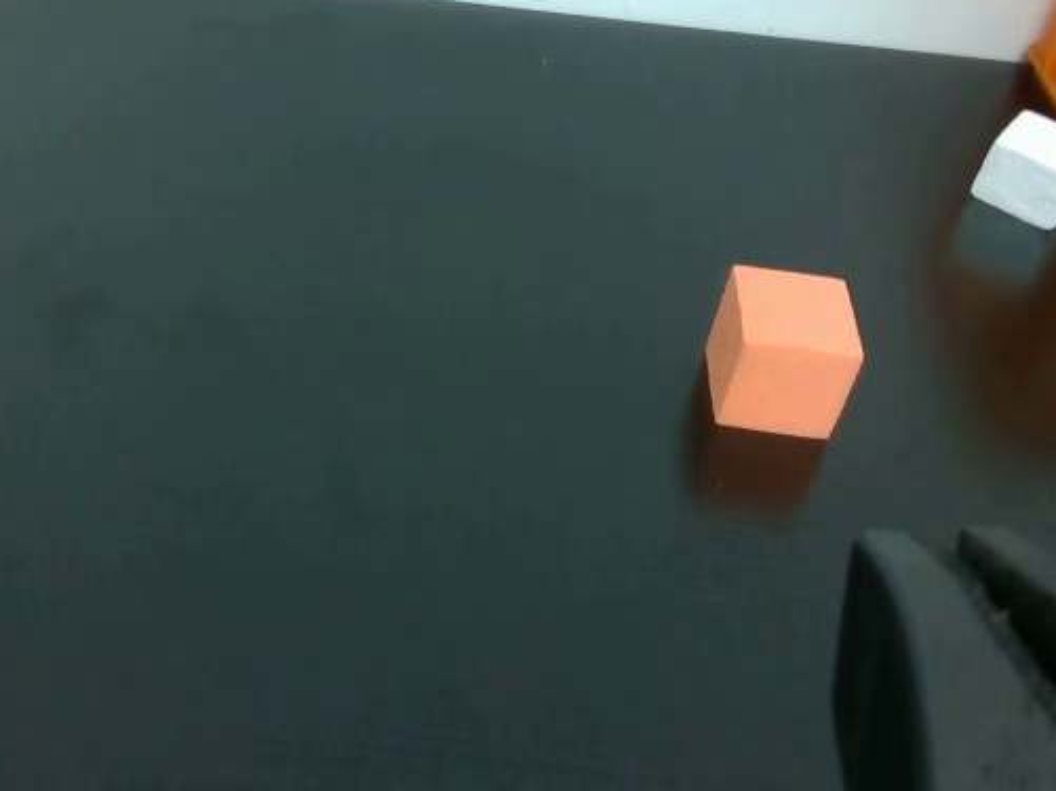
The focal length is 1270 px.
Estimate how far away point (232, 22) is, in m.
0.57
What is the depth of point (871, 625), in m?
0.10
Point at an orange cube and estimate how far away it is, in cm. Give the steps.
Position in the image: (785, 349)
Edge pixels: (773, 430), (796, 272)
Apparent span = sqrt((796 - 773)^2 + (430 - 272)^2) = 160 px
True span ≈ 5.1 cm
Depth = focal length * true span / apparent span = 1270 * 5.1 / 160 = 40.5 cm
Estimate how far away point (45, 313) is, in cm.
40.8
